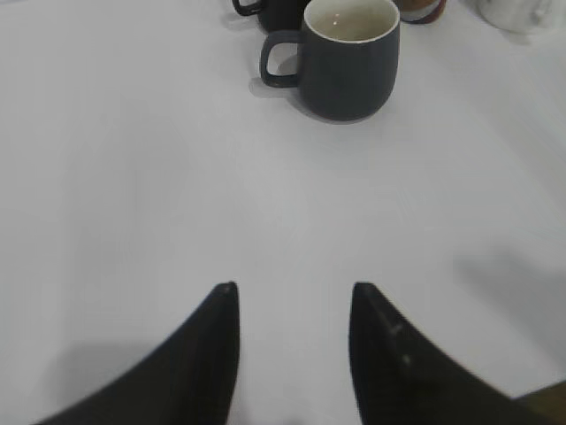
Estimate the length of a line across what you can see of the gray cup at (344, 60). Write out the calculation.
Real size: about 11.8 cm
Edges: (260, 60), (397, 60)
Size in pixels = 397 - 260 = 137 px
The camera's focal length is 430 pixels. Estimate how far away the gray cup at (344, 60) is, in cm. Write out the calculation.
Depth = focal length * real size / size in pixels = 430 * 11.8 / 137 = 37.0 cm
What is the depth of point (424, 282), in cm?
29.8
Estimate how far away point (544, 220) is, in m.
0.325
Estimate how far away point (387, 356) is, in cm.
8.2
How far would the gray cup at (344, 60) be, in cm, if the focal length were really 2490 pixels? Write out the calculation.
Depth = focal length * real size / size in pixels = 2490 * 11.8 / 137 = 214.5 cm
